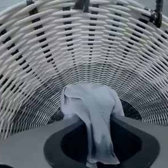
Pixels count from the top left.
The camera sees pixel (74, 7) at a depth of 8 centimetres.
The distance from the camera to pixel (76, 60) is 17 centimetres.
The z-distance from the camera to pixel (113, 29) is 11 centimetres.
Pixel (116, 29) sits 11 centimetres from the camera.
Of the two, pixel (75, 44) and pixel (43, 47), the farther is pixel (75, 44).
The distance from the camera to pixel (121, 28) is 11 centimetres.
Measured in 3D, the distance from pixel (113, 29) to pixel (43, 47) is 11 centimetres.
